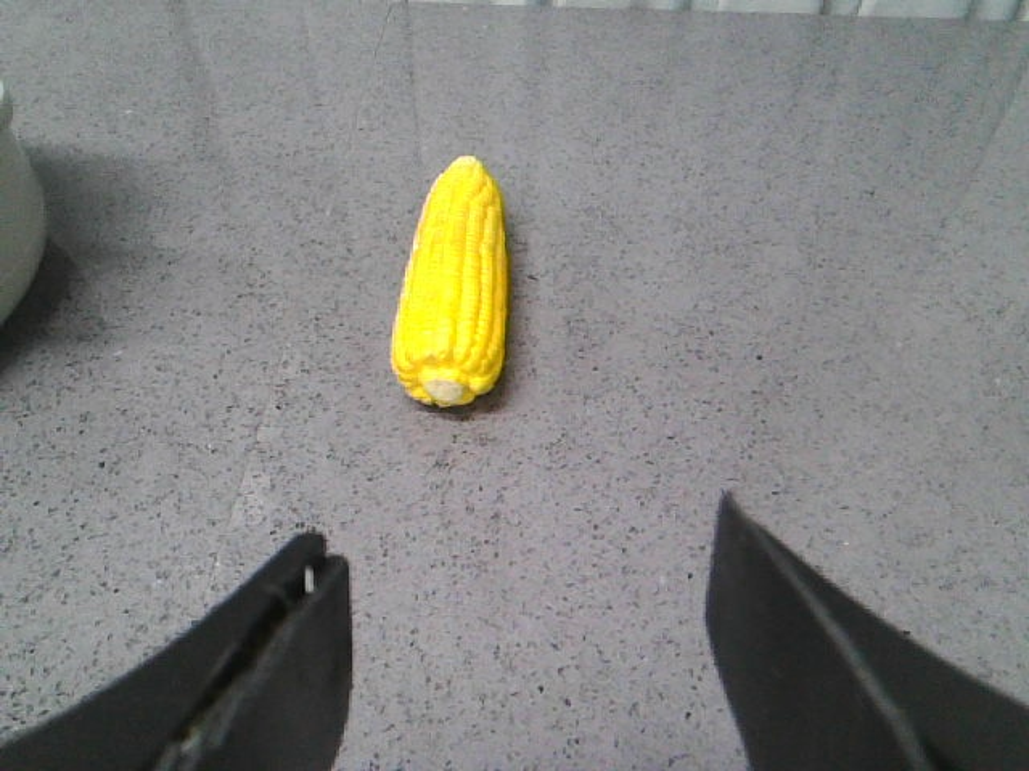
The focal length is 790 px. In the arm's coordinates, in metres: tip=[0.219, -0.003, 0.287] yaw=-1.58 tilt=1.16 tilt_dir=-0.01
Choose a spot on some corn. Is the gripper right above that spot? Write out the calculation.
Corn: at (452, 312)
Where the gripper would land: below the picture
Error right in the picture ≈ -0.030 m
Error up in the picture ≈ 0.209 m
Picture right, in the arm's axes = (cos(yaw), sin(yaw)) = (cos(-1.58), sin(-1.58)) = (-0.009, -1.000)
Picture up, in the arm's axes = (-sin(yaw), cos(yaw)) = (1.000, -0.009)
Move = error right × picture right + error up × picture up = -0.030 × (-0.009, -1.000) + 0.209 × (1.000, -0.009) = (0.209, 0.028) m
Target = tip + move = (0.219, -0.003) + (0.209, 0.028) = (0.428, 0.025) m
Length of the move = √(0.209² + 0.028²) = 0.211 m
Lined up (within 0.02 m)? 0.211 ≥ 0.02, so no
